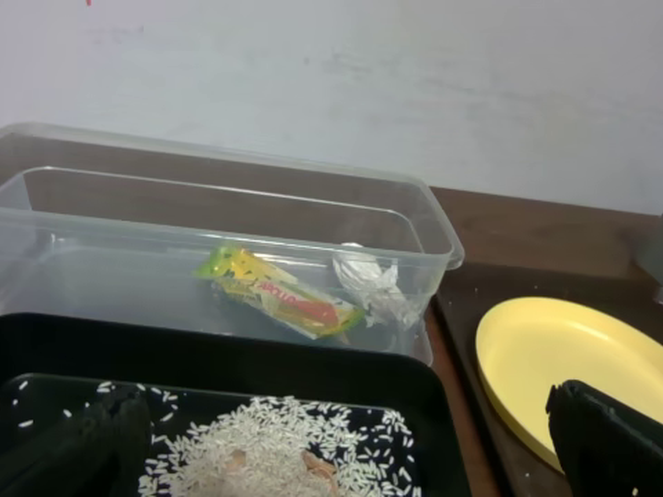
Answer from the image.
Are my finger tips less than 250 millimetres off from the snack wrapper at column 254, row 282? yes
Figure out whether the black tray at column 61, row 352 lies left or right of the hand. left
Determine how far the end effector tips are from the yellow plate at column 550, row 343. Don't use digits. three hundred thirty-five millimetres
